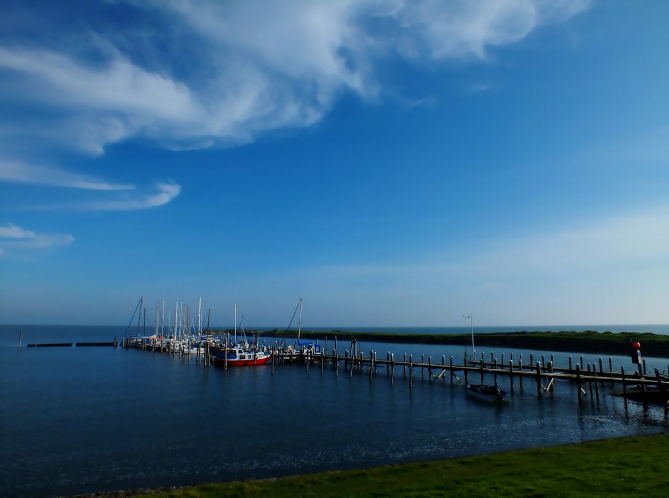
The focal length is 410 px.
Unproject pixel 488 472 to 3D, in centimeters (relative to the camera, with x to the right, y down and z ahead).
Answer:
(627, 911, 1691)

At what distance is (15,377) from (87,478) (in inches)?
1939

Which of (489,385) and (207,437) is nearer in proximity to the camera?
(207,437)

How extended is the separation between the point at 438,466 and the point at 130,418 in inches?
1015

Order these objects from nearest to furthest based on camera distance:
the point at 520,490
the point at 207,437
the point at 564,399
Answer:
the point at 520,490 → the point at 207,437 → the point at 564,399

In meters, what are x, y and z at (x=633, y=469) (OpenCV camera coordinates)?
(10.71, 7.88, 14.80)

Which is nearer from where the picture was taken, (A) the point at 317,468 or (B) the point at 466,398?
(A) the point at 317,468

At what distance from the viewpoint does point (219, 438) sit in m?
27.2

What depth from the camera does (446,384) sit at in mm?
49375

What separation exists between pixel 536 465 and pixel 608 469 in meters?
2.83

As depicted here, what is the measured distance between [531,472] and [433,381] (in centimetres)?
3693

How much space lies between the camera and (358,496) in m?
14.5

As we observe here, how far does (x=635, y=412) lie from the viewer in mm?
32969

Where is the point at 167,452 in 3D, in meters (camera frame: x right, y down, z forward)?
(-9.84, 11.96, 24.39)

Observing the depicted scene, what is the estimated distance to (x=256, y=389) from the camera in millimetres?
47500

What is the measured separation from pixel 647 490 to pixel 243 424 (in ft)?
83.6

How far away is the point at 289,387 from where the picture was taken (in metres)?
48.8

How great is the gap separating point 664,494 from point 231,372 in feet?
192

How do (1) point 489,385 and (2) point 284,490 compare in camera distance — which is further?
(1) point 489,385

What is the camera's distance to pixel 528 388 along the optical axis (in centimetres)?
4625

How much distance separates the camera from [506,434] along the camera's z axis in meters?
27.1

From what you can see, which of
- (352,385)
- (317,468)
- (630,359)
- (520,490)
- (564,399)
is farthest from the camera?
(630,359)

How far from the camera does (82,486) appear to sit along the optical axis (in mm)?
19562
